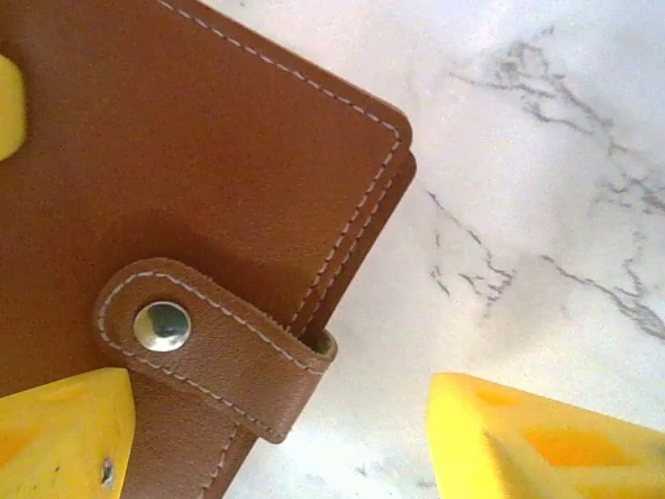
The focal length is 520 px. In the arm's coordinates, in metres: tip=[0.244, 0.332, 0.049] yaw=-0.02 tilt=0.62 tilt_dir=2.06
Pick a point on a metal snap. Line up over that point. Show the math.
Metal snap: at (162, 321)
Spot straight below the gripper: (279, 397)
Offset right in the image ≈ -0.015 m
Offset up in the image ≈ 0.015 m
Image right, in the arm's axes = (cos(yaw), sin(yaw)) = (cos(-0.02), sin(-0.02)) = (1.000, -0.020)
Image up, in the arm's axes = (-sin(yaw), cos(yaw)) = (0.020, 1.000)
Move = offset right × image right + offset up × image up = -0.015 × (1.000, -0.020) + 0.015 × (0.020, 1.000) = (-0.015, 0.015) m
Goal = tip + move = (0.244, 0.332) + (-0.015, 0.015) = (0.229, 0.347) m
Distance to move = √((-0.015)² + 0.015²) = 0.021 m
Lined up before the move (within 0.02 m)? 0.021 ≥ 0.02, so no
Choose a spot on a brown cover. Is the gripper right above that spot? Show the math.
Brown cover: at (188, 143)
Spot straight below the gripper: (279, 397)
Offset right in the image ≈ -0.010 m
Offset up in the image ≈ 0.044 m
Image right, in the arm's axes = (cos(yaw), sin(yaw)) = (cos(-0.02), sin(-0.02)) = (1.000, -0.020)
Image up, in the arm's axes = (-sin(yaw), cos(yaw)) = (0.020, 1.000)
Move = offset right × image right + offset up × image up = -0.010 × (1.000, -0.020) + 0.044 × (0.020, 1.000) = (-0.009, 0.044) m
Goal = tip + move = (0.244, 0.332) + (-0.009, 0.044) = (0.235, 0.376) m
Distance to move = √((-0.009)² + 0.044²) = 0.045 m
Lined up (within 0.02 m)? 0.045 ≥ 0.02, so no
